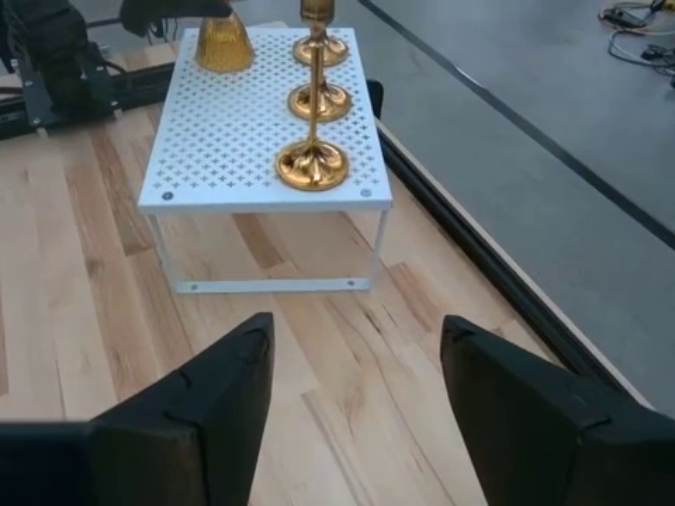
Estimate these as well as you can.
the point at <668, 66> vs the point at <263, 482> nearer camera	The point at <263, 482>.
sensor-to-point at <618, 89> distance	250.6 cm.
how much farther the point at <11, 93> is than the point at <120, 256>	17.1 cm.
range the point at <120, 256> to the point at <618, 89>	280.0 cm.
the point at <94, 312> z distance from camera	46.3 cm.
